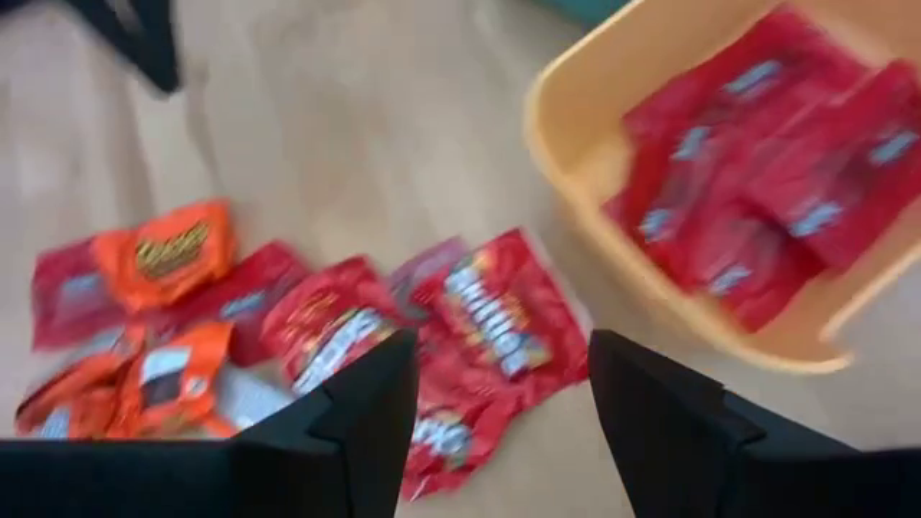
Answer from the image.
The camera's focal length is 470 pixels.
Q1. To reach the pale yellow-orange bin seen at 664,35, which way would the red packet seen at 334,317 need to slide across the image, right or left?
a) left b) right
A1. b

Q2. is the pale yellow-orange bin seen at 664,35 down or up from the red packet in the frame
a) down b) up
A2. b

